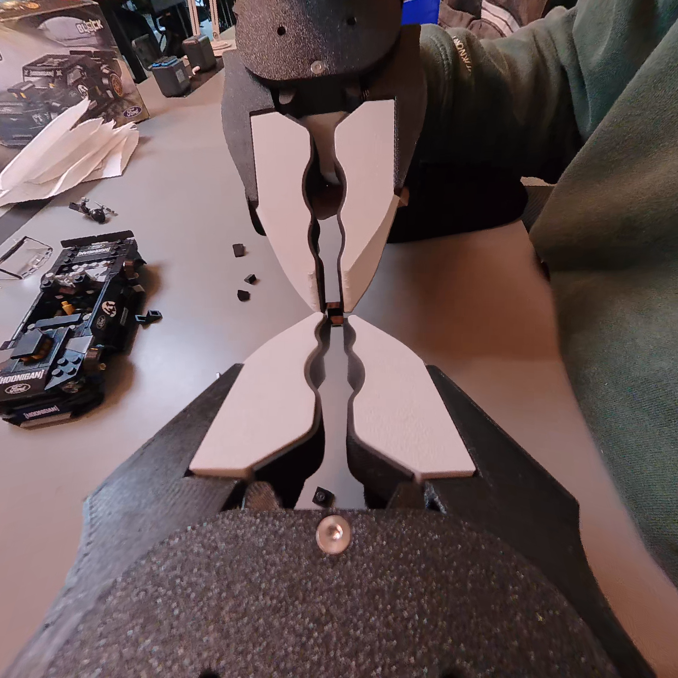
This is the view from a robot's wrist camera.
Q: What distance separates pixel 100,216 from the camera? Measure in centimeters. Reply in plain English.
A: Pixel 100,216 is at a depth of 32.8 centimeters.
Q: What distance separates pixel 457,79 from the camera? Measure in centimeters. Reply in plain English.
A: Pixel 457,79 is at a depth of 21.6 centimeters.
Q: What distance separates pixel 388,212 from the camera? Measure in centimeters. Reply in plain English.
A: Pixel 388,212 is at a depth of 12.6 centimeters.
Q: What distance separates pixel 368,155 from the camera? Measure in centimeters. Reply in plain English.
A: Pixel 368,155 is at a depth of 12.5 centimeters.
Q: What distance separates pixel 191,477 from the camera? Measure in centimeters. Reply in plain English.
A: Pixel 191,477 is at a depth of 6.2 centimeters.
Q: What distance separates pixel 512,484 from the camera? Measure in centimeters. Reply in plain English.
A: Pixel 512,484 is at a depth of 6.1 centimeters.
